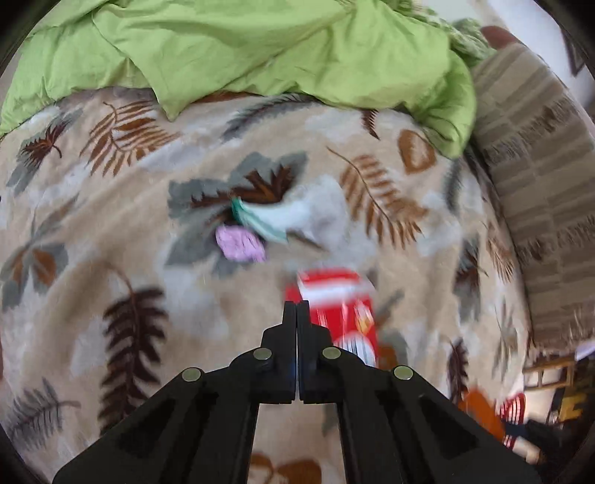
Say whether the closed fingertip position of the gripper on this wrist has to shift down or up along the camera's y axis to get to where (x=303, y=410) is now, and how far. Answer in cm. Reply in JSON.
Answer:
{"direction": "down", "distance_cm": 10.6}

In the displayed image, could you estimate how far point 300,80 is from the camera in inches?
11.90

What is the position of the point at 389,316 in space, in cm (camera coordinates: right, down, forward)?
(9.9, 7.3, 22.1)

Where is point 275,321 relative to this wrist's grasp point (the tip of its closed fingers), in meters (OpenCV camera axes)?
(-0.018, 0.027, 0.055)

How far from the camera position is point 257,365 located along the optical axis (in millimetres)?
72

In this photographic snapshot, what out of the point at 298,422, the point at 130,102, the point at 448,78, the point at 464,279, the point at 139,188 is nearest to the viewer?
the point at 298,422

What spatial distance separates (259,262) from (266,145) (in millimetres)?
145

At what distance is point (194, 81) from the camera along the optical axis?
0.683 feet

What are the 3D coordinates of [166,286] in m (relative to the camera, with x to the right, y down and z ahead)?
(-0.107, 0.032, 0.164)

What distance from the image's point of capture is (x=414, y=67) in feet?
0.951

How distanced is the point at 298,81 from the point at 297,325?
0.367 metres

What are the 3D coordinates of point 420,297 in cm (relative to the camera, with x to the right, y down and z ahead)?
(14.9, 5.9, 24.2)

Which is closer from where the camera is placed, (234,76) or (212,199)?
(212,199)

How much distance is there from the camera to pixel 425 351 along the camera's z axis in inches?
8.50

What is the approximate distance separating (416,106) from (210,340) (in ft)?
2.021

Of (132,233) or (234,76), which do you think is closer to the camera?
(132,233)

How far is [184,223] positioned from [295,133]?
18.6 centimetres

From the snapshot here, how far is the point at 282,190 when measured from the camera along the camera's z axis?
9.21 inches

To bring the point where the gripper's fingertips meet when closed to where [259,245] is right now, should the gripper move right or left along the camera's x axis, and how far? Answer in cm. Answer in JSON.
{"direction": "left", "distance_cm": 3.1}

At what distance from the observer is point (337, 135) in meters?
0.306

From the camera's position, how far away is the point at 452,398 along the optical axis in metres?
0.198

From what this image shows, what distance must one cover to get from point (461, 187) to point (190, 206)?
0.486 metres

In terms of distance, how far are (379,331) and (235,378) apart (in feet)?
0.605

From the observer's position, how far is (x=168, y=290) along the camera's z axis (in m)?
0.164

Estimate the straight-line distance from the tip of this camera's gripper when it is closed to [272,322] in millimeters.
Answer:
64

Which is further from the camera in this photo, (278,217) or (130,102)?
(130,102)

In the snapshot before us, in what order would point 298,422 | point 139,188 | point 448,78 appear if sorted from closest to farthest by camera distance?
1. point 298,422
2. point 139,188
3. point 448,78
